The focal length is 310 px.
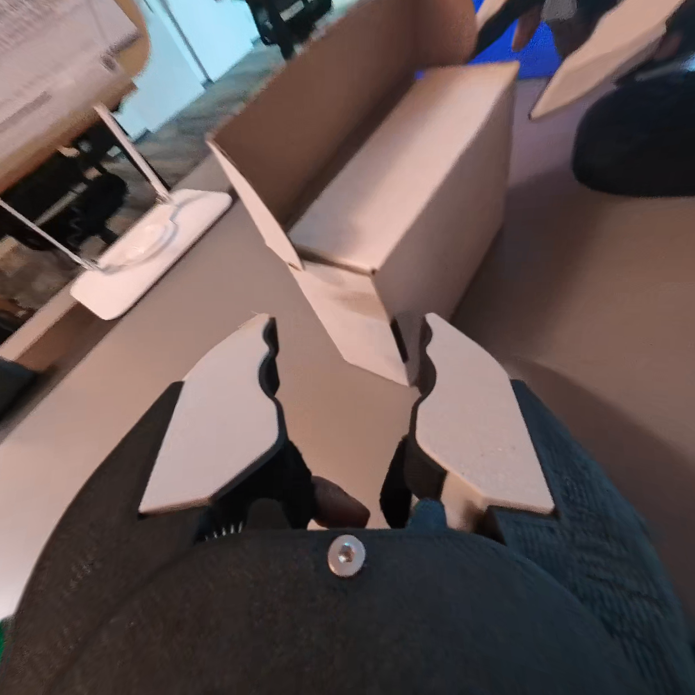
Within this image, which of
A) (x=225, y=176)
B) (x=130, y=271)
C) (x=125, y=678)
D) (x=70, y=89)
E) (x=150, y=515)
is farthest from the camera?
(x=225, y=176)

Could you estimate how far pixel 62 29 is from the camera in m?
0.293

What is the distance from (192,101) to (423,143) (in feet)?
17.166

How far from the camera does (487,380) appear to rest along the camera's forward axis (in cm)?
9.0

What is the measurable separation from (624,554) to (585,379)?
0.466ft

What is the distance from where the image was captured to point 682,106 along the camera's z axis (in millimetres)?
216

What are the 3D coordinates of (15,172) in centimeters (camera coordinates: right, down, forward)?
(-112.2, -59.0, 105.5)

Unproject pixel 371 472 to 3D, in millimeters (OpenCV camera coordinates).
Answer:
(14, 72, 183)

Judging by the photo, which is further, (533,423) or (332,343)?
(332,343)

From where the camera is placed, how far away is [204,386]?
89mm

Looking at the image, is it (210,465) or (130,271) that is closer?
(210,465)

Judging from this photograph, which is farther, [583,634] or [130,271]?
[130,271]

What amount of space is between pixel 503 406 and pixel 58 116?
0.456m

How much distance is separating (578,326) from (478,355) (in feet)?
0.420

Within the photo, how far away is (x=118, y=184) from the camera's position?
1.623m

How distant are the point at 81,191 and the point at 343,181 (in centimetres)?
200.7

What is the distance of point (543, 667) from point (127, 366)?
0.367 meters

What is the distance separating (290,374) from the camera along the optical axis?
23.9cm

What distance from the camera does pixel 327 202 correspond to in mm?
147

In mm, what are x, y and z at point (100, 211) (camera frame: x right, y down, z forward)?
(-1235, -677, 1562)

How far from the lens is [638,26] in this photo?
5.46 inches

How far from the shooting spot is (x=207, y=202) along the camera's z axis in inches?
17.48

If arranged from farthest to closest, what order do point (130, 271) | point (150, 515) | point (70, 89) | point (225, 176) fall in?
1. point (225, 176)
2. point (130, 271)
3. point (70, 89)
4. point (150, 515)
